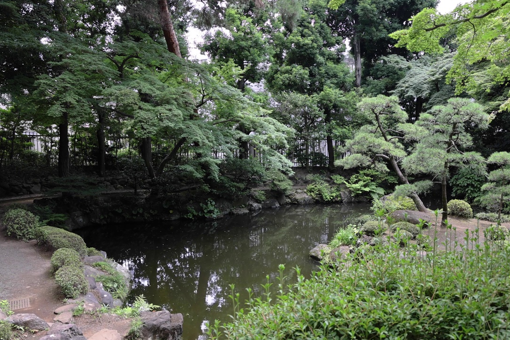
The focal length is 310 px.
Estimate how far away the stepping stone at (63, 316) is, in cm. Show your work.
Edge pixels: (52, 319), (72, 319)
Physical size ~ 20.9 cm
Size in pixels = 72 - 52 = 20 px
Distance = focal length * physical size / size in pixels = 310 * 20.9 / 20 = 323.9 cm
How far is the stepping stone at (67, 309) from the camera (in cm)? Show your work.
Edge pixels: (53, 311), (77, 305)
Physical size ~ 26.9 cm
Size in pixels = sqrt((77 - 53)**2 + (311 - 305)**2) = 25 px
Distance = focal length * physical size / size in pixels = 310 * 26.9 / 25 = 333.6 cm
